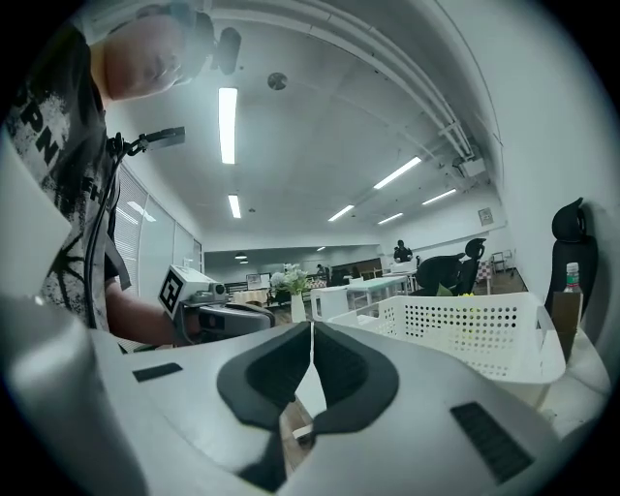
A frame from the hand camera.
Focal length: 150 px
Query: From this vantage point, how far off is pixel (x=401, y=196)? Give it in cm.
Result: It's about 511 cm away.
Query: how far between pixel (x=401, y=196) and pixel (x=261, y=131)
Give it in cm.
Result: It comes to 535 cm.
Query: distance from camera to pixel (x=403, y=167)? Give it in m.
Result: It's roughly 2.43 m from the lens.
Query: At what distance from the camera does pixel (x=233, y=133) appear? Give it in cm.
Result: 144 cm, roughly.
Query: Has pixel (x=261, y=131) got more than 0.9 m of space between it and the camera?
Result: Yep.
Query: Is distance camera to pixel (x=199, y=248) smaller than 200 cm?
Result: Nope.
